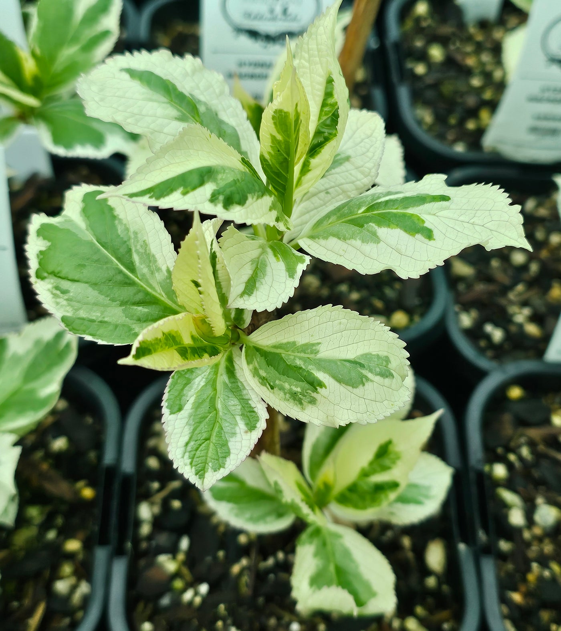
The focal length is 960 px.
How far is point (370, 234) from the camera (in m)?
0.296
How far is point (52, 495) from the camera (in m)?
0.402
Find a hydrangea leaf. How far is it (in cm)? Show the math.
Pixel: (413, 226)
Endpoints: (298, 241), (519, 212)
Apparent span = √((519 - 298)² + (241 - 212)²) = 223 px
Actual span ≈ 6.8 cm
Depth = focal length · actual span / apparent span = 960 · 6.8 / 223 = 29.3 cm
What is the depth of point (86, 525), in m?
0.400
